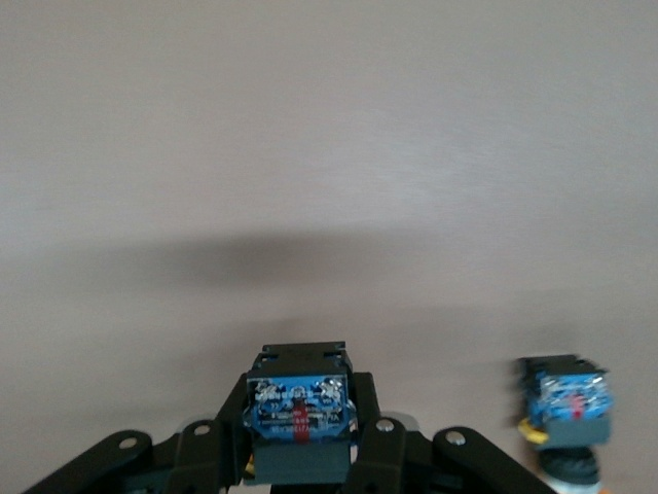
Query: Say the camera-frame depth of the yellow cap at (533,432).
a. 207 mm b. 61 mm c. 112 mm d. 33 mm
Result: a.
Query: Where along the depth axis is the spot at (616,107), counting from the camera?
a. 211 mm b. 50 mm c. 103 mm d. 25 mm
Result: a.
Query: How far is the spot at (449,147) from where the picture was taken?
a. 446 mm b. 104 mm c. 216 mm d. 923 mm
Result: c.
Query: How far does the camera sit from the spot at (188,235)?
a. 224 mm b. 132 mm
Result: a.
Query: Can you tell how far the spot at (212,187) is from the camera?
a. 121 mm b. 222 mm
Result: b.
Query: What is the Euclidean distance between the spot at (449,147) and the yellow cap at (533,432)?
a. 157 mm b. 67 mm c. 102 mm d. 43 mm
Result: a.
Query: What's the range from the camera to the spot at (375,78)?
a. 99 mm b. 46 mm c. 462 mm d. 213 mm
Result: d.
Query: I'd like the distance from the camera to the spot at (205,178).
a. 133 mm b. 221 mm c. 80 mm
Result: b.
